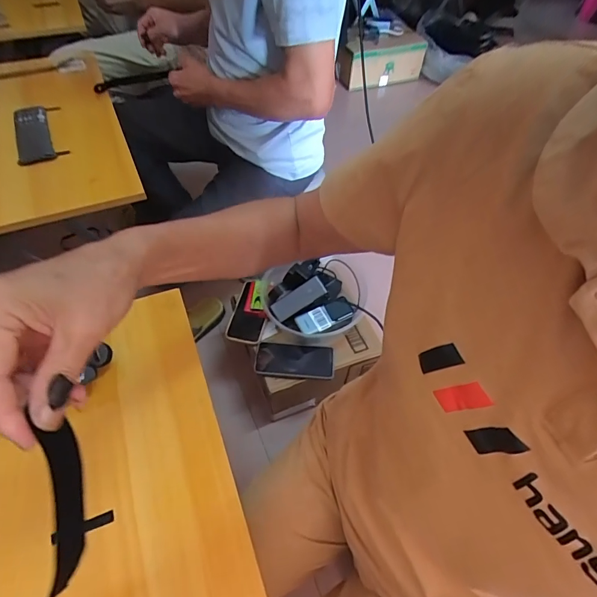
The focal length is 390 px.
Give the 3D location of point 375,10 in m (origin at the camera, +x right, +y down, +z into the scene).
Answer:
(0.413, -1.540, 2.084)

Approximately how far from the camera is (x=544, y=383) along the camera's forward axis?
0.195 m

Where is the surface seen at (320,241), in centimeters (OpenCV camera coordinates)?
(2.2, -5.6, 38.4)

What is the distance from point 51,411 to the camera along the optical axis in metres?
0.203

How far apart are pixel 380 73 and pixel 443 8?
26.58 inches

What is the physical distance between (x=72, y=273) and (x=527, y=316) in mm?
242

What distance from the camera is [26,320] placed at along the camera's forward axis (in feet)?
0.644

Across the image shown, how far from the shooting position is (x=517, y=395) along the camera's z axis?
0.691ft

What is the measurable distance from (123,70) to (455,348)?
1282 millimetres

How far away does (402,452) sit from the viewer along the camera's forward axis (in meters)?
0.310

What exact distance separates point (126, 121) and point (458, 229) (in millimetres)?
929

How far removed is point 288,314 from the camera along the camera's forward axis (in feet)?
2.746

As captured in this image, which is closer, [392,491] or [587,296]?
[587,296]

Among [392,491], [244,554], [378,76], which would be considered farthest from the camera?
[378,76]

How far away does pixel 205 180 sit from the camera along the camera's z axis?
1.108 metres

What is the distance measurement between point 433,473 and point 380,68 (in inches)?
84.13

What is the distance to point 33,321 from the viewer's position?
0.655ft

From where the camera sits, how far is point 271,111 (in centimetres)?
76.2

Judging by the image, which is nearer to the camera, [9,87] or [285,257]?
[285,257]

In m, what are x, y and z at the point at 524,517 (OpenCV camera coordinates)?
(0.127, 0.124, 0.220)

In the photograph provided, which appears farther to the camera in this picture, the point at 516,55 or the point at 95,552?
the point at 95,552

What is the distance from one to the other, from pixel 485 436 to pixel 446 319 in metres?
0.073

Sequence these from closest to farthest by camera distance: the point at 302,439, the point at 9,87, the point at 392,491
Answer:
the point at 392,491 → the point at 302,439 → the point at 9,87
